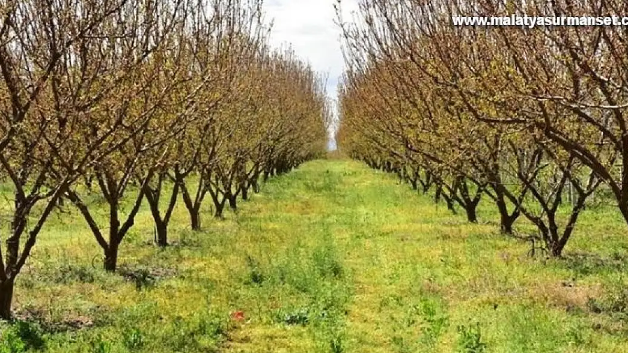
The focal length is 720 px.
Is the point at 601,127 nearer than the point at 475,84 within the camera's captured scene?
Yes

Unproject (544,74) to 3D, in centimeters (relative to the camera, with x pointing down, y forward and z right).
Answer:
(-137, 955, 308)

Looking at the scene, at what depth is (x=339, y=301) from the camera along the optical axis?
10.5 metres

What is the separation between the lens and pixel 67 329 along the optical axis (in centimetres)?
875

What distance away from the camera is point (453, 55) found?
11.5 m

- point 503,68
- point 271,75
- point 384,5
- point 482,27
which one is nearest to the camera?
point 503,68

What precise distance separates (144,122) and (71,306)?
2.92m

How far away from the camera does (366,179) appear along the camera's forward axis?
45175mm

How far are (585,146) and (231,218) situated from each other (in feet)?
45.2

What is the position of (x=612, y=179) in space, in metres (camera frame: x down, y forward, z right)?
(0.03, 8.83, 3.69)

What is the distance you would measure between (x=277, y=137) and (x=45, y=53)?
22.2 meters

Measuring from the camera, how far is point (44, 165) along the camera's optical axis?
922cm

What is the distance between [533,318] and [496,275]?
3.26 meters

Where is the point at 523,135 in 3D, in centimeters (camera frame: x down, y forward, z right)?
(-68, 1189, 349)

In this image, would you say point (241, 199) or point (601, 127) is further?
point (241, 199)

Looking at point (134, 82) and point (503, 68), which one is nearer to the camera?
point (503, 68)

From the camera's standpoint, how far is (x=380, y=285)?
38.4 ft

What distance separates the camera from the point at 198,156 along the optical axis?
18325mm

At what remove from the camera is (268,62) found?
29.6 metres

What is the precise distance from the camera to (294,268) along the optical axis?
504 inches

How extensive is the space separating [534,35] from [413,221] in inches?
535

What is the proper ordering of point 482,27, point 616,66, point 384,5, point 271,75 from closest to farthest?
point 616,66
point 482,27
point 384,5
point 271,75

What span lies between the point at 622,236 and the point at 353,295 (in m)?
9.36
